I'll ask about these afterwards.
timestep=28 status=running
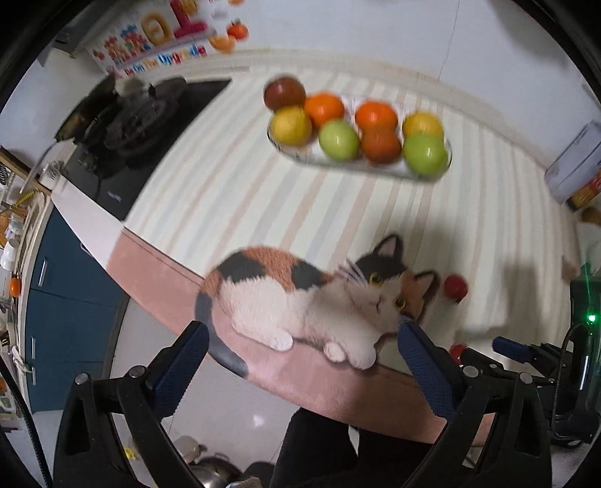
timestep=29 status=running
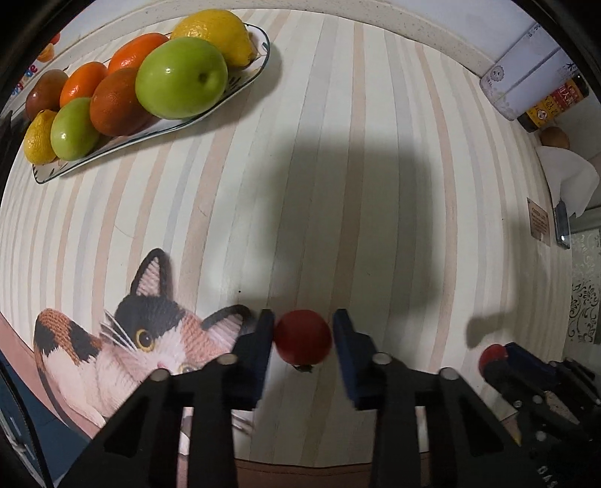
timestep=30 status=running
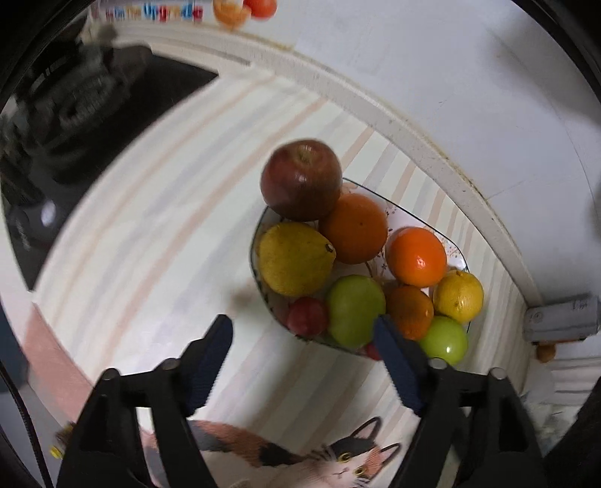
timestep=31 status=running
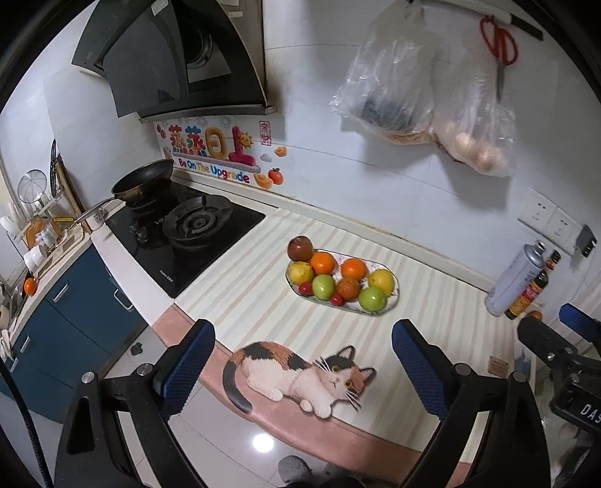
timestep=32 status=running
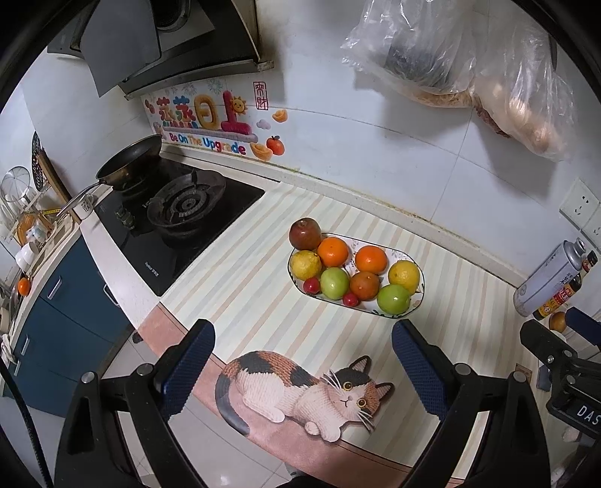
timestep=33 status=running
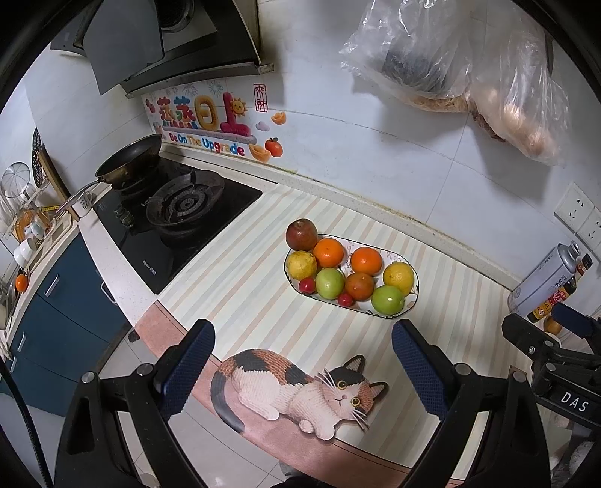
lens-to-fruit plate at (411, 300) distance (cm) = 40.9
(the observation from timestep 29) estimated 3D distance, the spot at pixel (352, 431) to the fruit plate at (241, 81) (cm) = 27.0
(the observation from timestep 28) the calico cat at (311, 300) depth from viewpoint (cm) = 25.9
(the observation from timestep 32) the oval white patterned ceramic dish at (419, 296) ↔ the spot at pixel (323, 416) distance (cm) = 28.0
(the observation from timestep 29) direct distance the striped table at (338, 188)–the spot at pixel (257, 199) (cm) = 5.3
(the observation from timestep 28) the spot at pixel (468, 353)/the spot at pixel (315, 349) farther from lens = spot at pixel (315, 349)
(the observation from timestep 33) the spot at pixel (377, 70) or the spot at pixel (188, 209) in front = spot at pixel (377, 70)
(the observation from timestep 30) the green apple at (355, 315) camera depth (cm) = 16.6
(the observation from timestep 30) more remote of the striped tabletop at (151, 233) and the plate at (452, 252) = plate
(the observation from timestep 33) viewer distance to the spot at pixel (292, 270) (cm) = 42.9
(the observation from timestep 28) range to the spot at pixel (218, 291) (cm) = 27.5
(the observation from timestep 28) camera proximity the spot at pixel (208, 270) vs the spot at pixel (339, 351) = spot at pixel (339, 351)
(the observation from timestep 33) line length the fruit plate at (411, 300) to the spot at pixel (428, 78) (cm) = 38.7
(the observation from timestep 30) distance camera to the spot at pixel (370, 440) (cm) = 19.6
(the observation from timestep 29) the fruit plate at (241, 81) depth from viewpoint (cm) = 12.8
